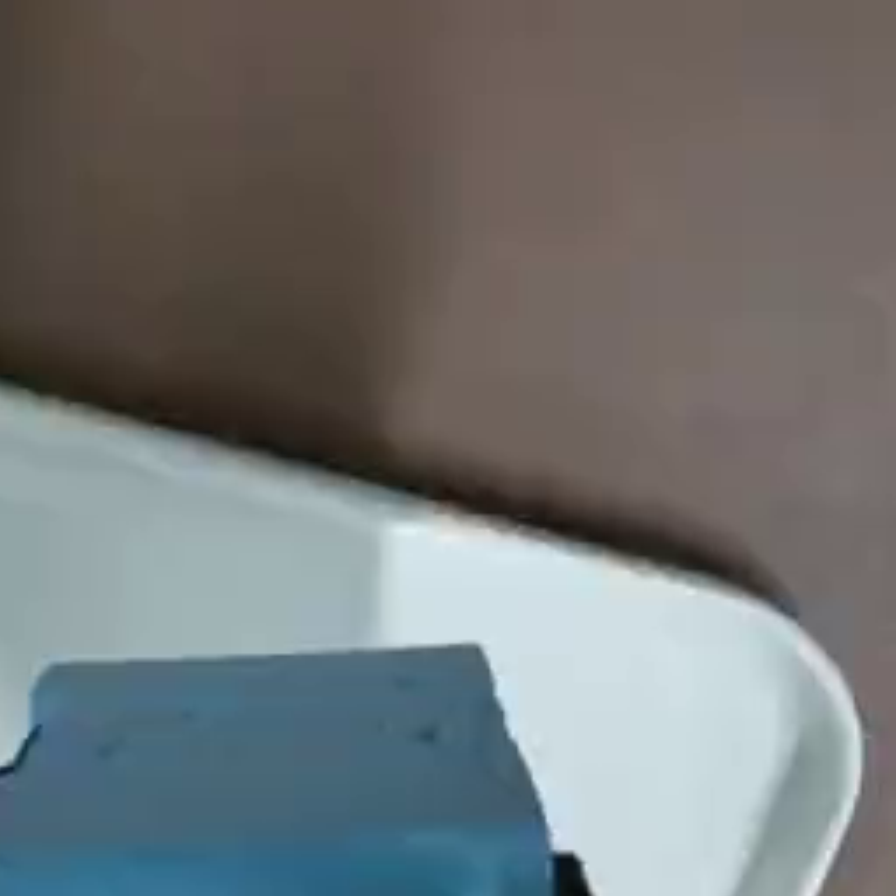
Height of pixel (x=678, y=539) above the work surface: 0mm.
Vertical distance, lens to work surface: 205mm.
